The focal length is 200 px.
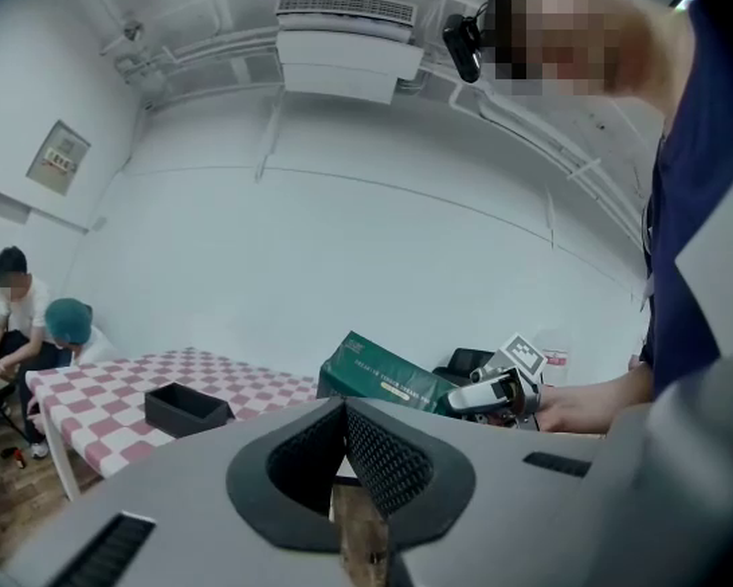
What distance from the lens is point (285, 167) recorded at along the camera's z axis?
4.135ft

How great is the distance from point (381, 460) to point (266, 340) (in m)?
1.249

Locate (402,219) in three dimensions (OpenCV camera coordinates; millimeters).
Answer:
(248, -503, 1339)

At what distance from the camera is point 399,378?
19.7 cm

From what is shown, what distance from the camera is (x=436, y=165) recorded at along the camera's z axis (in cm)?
143.8

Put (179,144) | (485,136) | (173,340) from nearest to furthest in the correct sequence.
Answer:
(173,340) < (179,144) < (485,136)

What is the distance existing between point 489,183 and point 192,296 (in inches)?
97.07

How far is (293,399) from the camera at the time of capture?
79.9cm

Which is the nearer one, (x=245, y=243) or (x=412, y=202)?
(x=245, y=243)

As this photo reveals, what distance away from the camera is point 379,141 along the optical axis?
4.577 feet

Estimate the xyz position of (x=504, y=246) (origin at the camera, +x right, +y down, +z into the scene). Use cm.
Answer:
(109.6, -36.8, 145.4)

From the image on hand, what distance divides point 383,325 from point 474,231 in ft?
3.230

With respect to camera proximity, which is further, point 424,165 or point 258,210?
point 424,165

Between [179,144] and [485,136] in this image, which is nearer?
[179,144]

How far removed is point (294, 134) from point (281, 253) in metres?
1.025

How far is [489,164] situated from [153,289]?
295.7cm

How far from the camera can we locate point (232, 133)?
1.229 m

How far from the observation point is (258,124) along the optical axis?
4.157 feet

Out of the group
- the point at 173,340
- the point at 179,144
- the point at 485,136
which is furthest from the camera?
the point at 485,136

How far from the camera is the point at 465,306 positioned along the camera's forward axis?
1.348 meters

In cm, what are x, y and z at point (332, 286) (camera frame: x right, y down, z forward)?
(-20.9, -4.2, 122.7)

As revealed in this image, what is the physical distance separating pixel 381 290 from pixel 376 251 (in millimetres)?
253

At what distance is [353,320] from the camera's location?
122.7cm
